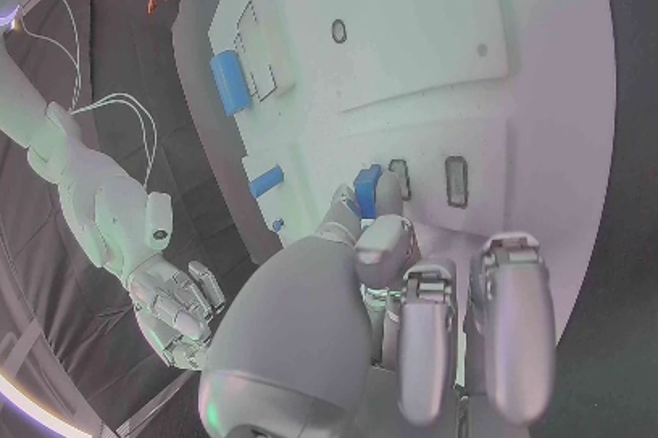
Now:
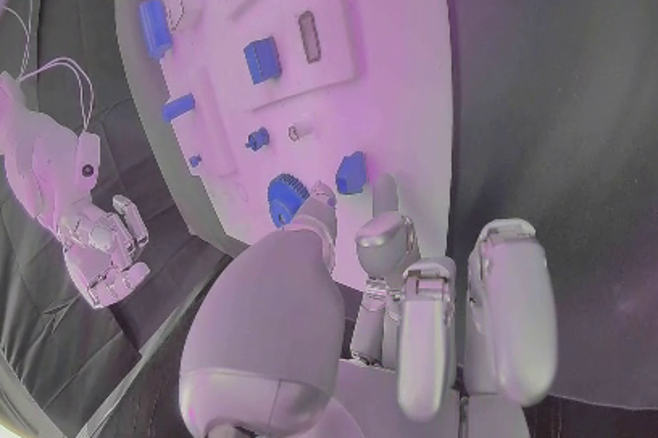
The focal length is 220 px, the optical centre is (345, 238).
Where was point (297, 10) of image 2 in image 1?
[442, 147]
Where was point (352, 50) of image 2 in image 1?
[499, 212]
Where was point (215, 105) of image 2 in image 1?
[308, 184]
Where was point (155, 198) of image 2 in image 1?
[215, 219]
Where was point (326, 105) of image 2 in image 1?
[453, 239]
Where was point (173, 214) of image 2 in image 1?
[232, 235]
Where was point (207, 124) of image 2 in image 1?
[297, 200]
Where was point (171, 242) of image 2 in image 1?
[229, 260]
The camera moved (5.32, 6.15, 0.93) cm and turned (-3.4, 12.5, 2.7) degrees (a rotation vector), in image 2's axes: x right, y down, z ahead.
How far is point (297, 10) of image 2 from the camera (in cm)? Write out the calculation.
Same point in image 1: (442, 147)
Lens distortion: too large to triangulate
Depth ≈ 10.2 cm
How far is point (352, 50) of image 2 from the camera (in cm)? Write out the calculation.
Same point in image 1: (499, 212)
Lens distortion: too large to triangulate
Depth ≈ 10.4 cm
